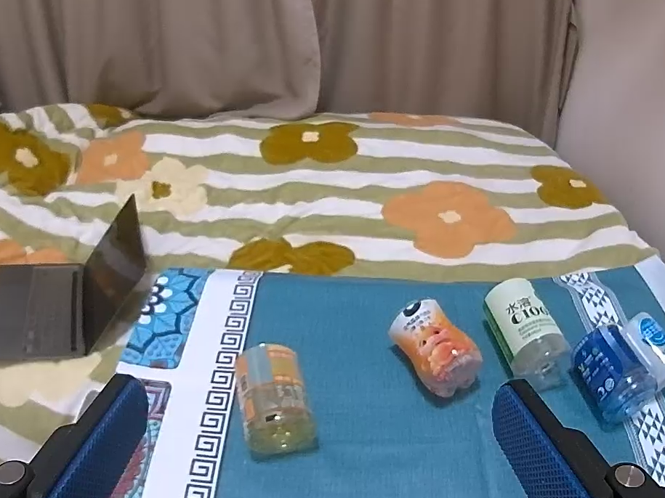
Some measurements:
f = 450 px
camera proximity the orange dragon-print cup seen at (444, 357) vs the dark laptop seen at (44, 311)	the orange dragon-print cup
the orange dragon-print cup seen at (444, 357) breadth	2.2in
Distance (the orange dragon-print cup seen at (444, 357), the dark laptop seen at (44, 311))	28.2in
